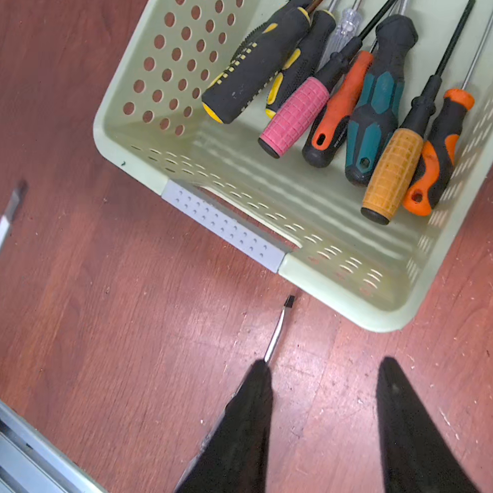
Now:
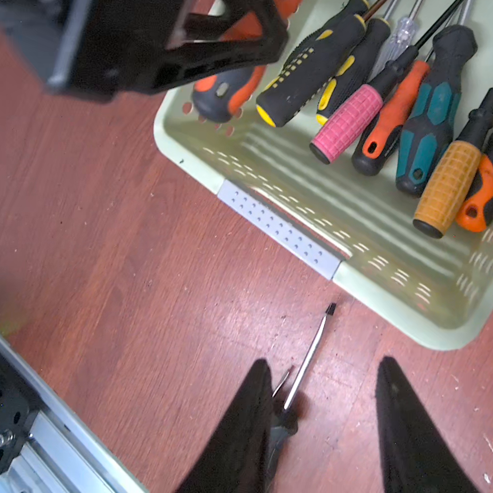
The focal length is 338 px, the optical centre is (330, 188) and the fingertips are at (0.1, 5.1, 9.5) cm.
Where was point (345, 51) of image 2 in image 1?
[291, 44]
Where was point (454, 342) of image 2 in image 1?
[395, 323]
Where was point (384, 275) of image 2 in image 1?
[332, 263]
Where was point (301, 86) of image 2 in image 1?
[246, 81]
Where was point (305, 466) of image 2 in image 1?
[274, 456]
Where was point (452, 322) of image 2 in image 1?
[392, 304]
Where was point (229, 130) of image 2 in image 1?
[179, 129]
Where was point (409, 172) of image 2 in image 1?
[357, 162]
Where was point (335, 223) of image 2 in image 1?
[289, 217]
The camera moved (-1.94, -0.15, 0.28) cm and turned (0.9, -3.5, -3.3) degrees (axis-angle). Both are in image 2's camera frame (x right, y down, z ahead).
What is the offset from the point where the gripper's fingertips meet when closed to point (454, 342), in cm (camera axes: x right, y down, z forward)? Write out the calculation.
Same point in image 1: (395, 323)
Lens distortion: small
With the camera's turn undone = (395, 323) rotated by (-0.9, 3.5, 3.3) degrees = (409, 335)
Shift in x = 409 - 454 = -45 px
Pixels from centre = 409 - 330 = 79 px
Depth = (focal length * move right - pixels from centre * move ahead) / shift = (338 * (-1.94) - 79 * 0.28) / (-45) = (-655.72 - 22.12) / (-45) = -677.84 / (-45) = 15.1 cm
Right of the camera: about 5.6 cm
Down from the camera: about 6.4 cm
Offset = (right, down, depth) - fingertips = (5.6, 6.4, 15.1) - (0.1, 5.1, 9.5) = (5.5, 1.3, 5.6) cm
Between the fingers? no
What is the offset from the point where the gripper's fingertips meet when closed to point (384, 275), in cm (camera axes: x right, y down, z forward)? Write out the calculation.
Same point in image 1: (332, 263)
Lens distortion: small
With the camera's turn undone = (332, 263) rotated by (-0.9, 3.5, 3.3) degrees = (348, 269)
Shift in x = 348 - 384 = -36 px
Pixels from centre = 348 - 330 = 18 px
Depth = (focal length * move right - pixels from centre * move ahead) / shift = (338 * (-1.94) - 18 * 0.28) / (-36) = (-655.72 - 5.04) / (-36) = -660.76 / (-36) = 18.4 cm
Right of the camera: about 2.9 cm
Down from the camera: about 4.4 cm
Offset = (right, down, depth) - fingertips = (2.9, 4.4, 18.4) - (0.1, 5.1, 9.5) = (2.8, -0.7, 8.9) cm
Between the fingers? no
